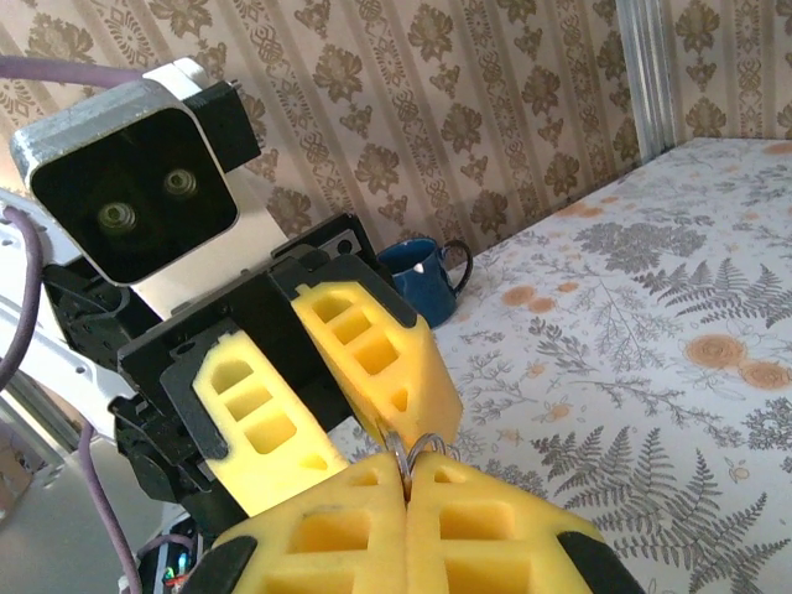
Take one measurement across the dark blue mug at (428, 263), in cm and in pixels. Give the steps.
Real span ≈ 9.0 cm
Endpoints: (407, 240), (457, 295)
Span in the image = sqrt((457 - 407)^2 + (295 - 240)^2) = 74 px
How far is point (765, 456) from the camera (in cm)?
29.4
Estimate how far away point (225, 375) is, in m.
0.132
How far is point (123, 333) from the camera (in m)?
0.245
